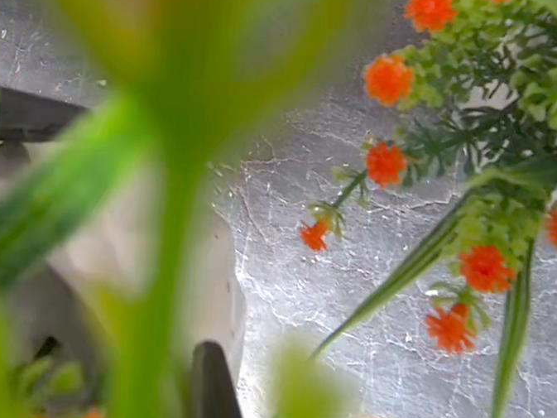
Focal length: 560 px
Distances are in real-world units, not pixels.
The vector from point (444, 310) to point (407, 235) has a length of 151 millimetres.
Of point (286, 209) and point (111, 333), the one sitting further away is point (286, 209).
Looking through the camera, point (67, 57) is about 286 millimetres away.
